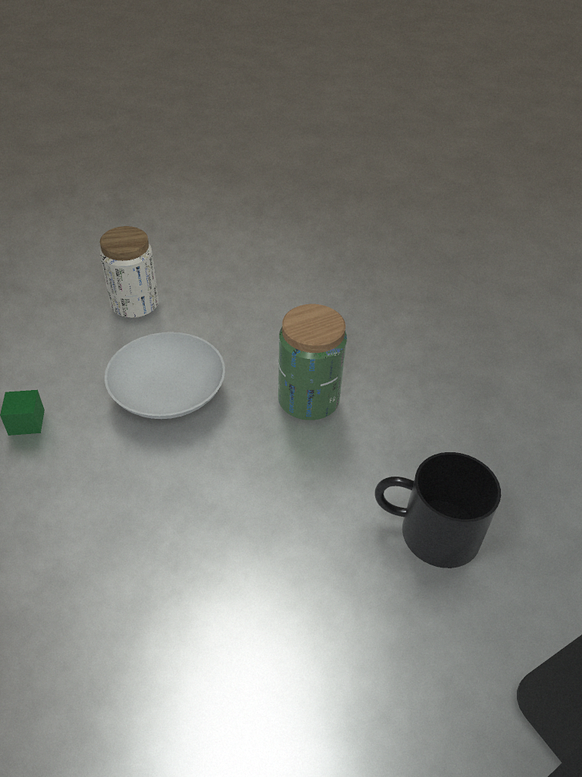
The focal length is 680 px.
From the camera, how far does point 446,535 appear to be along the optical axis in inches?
26.56

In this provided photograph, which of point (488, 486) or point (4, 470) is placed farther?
point (4, 470)

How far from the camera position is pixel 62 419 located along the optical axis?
2.767 ft

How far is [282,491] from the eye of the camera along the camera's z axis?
779 millimetres

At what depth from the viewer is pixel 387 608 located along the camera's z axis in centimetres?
68.4

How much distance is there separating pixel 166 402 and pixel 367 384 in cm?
26.1

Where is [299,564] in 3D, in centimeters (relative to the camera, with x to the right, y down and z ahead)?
(0.9, 18.3, 71.5)

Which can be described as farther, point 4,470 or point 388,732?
point 4,470

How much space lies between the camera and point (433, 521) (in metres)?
0.67

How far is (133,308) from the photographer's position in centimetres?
96.2

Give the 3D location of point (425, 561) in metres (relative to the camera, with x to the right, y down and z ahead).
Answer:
(0.141, 0.181, 0.719)

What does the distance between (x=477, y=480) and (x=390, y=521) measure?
0.10m

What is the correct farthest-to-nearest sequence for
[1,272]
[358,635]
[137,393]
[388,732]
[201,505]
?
[1,272]
[137,393]
[201,505]
[358,635]
[388,732]

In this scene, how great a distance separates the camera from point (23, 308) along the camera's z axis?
3.244ft

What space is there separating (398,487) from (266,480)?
152 mm

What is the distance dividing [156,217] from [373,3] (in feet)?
4.10

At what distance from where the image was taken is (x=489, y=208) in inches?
47.90
